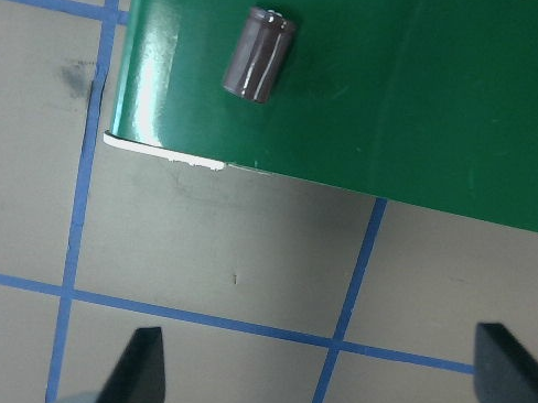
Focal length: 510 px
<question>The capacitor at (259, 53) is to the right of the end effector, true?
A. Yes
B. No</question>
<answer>B.</answer>
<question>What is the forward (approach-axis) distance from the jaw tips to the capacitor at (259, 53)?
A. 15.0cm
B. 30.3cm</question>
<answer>A.</answer>
